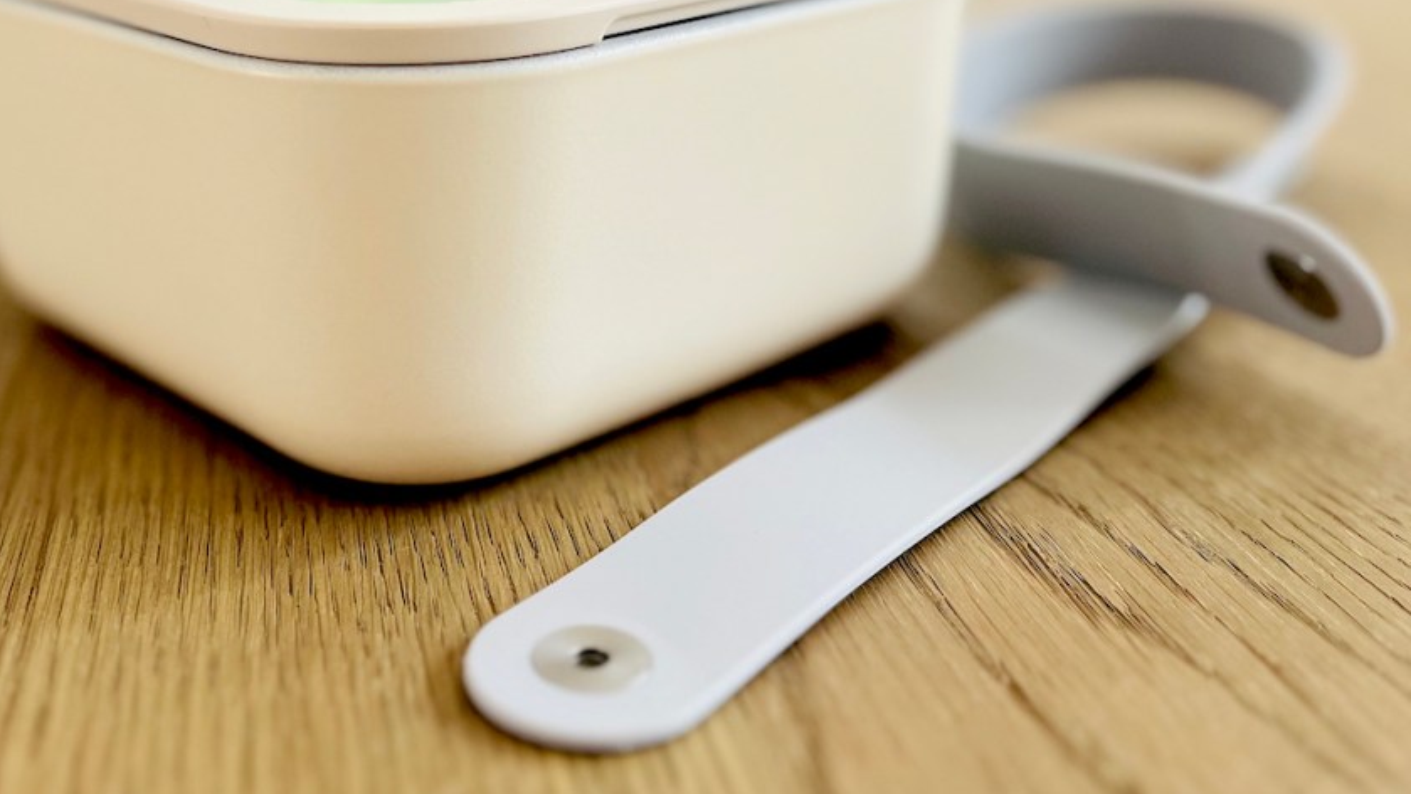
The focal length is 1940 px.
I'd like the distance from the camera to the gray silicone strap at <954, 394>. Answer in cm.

around 31.4 centimeters

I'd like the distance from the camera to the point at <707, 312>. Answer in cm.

around 30.5 centimeters

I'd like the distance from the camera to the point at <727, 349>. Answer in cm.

around 31.2 centimeters

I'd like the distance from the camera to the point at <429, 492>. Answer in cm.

around 29.4 centimeters

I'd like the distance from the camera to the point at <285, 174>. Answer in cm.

around 27.4 centimeters

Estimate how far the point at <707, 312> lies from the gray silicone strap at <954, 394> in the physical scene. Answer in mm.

around 44 millimeters

